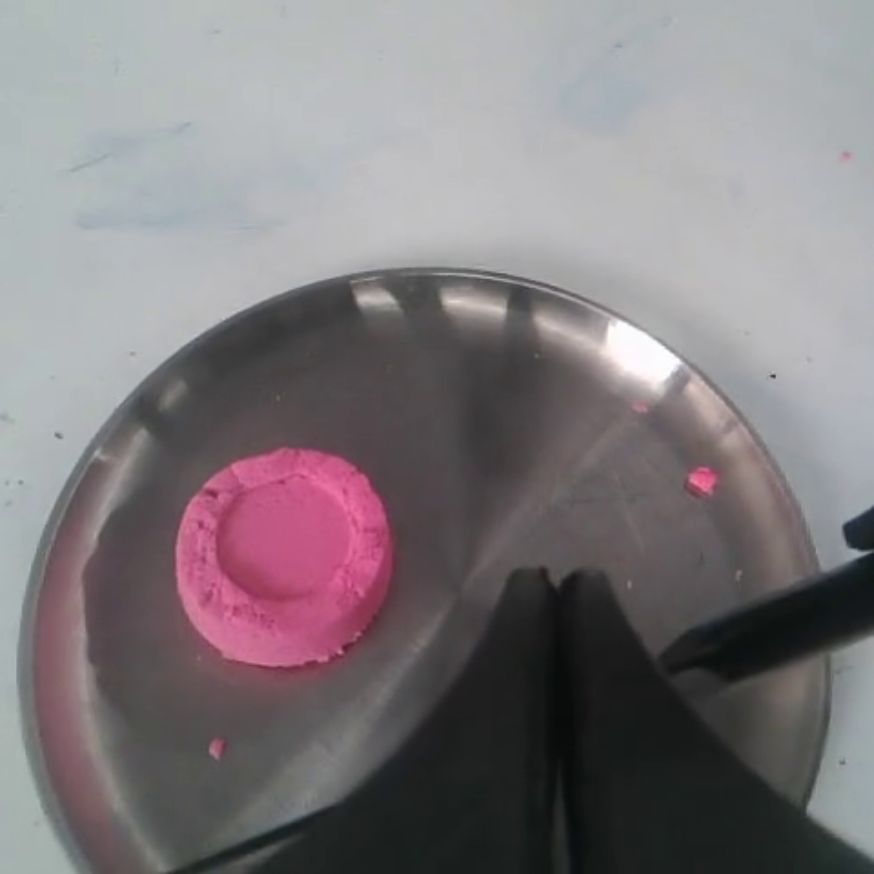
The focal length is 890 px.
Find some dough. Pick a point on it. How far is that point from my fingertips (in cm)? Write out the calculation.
Where the fingertips would meet: pixel (559, 635), depth ≈ 12.0 cm
Dough: pixel (283, 556), depth ≈ 28.1 cm
Forward = object depth - fingertip depth = 28.1 - 12.0 = 16.1 cm
Right of the fingertips ≈ -8.4 cm
Down from the fingertips ≈ 1.8 cm
Straight-line distance = √(forward² + right² + down²) = √(16.1² + (-8.4)² + 1.8²) = 18.2 cm
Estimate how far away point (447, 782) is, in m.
0.070
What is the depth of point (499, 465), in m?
0.344
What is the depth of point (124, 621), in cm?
28.8
